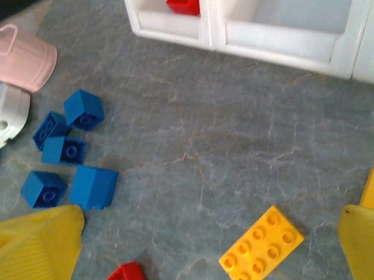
* **tool tip to the pink cup at pixel (22, 57) along axis:** 0.320 m
* **tool tip to the flat yellow brick at pixel (261, 248) along axis:** 0.060 m
* **in-hand camera vertical offset from the gripper's centerline to the flat yellow brick at pixel (261, 248):** Down by 0.096 m
* **lateral move to align with the pink cup at pixel (22, 57):** Left by 0.286 m
